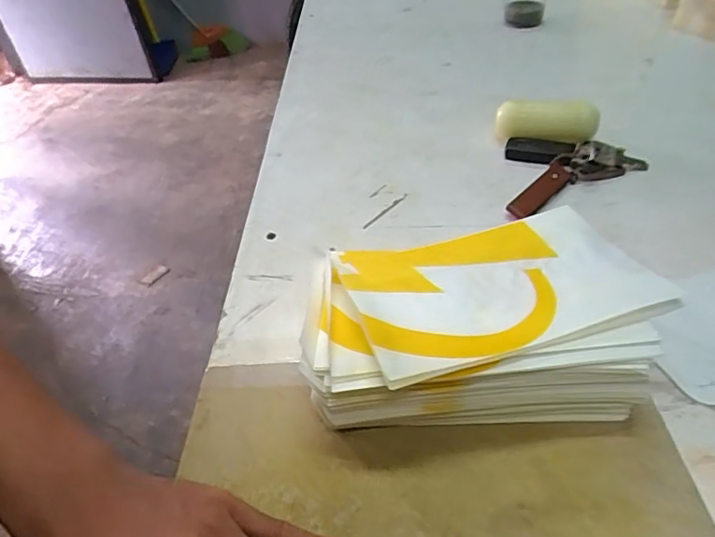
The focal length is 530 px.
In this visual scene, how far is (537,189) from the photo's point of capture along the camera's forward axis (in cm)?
46.1

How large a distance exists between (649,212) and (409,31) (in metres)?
0.478

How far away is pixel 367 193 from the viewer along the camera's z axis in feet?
1.685

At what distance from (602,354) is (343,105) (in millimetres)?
506

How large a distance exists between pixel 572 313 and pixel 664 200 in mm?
236

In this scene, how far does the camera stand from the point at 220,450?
31.8 cm

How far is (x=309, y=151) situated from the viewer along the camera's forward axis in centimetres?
59.9

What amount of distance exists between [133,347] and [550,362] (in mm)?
1301

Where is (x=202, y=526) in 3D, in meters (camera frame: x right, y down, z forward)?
(-0.071, 0.117, 0.240)

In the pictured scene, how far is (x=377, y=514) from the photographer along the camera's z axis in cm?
27.9

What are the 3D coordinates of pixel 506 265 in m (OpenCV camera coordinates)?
(0.094, -0.002, 0.333)

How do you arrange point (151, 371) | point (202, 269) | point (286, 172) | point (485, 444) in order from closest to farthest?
point (485, 444)
point (286, 172)
point (151, 371)
point (202, 269)

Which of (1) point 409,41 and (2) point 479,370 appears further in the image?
(1) point 409,41

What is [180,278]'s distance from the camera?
1.544m

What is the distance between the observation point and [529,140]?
1.714 feet

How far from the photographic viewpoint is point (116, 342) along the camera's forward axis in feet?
4.556

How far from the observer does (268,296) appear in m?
0.421

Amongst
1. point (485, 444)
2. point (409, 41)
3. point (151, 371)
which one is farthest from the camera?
point (151, 371)

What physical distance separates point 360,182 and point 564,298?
28.0cm

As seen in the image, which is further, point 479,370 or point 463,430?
point 463,430

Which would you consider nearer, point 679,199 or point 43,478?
point 43,478

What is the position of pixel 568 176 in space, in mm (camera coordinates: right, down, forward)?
(190, -83, 475)

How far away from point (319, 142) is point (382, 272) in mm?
315
